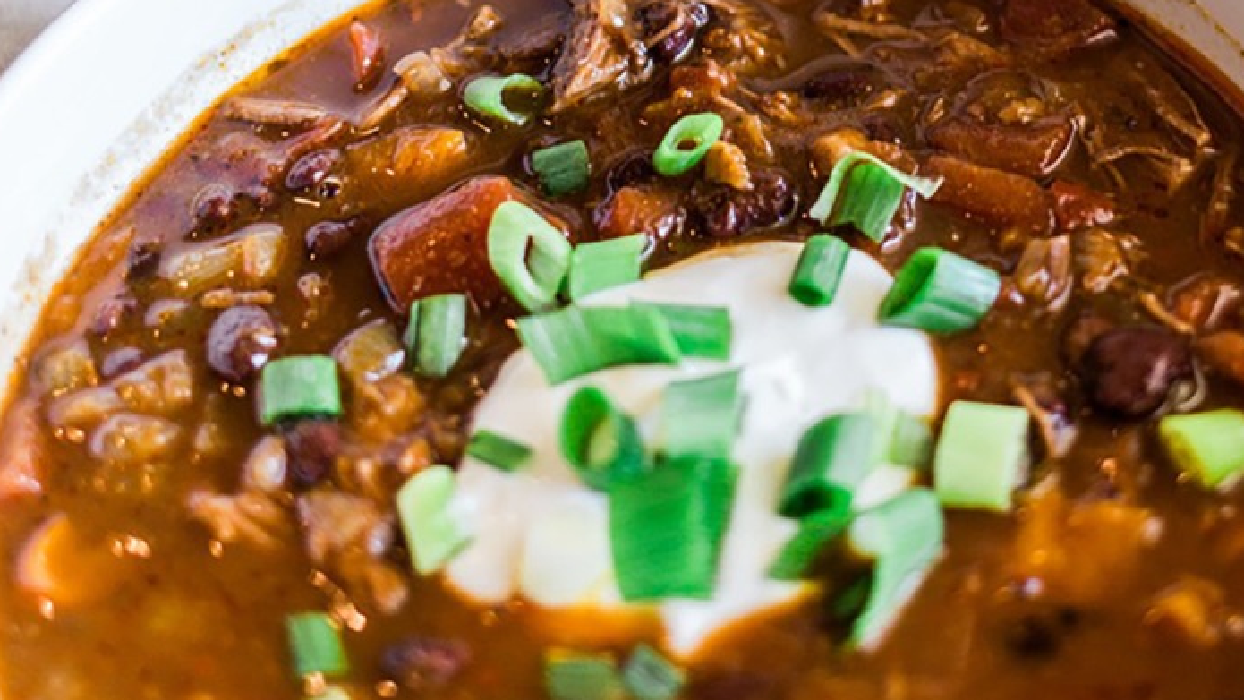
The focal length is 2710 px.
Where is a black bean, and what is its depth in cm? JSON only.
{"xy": [1132, 369], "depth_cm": 29.4}
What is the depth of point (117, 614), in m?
0.291
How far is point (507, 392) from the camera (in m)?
0.302
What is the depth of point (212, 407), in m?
0.306
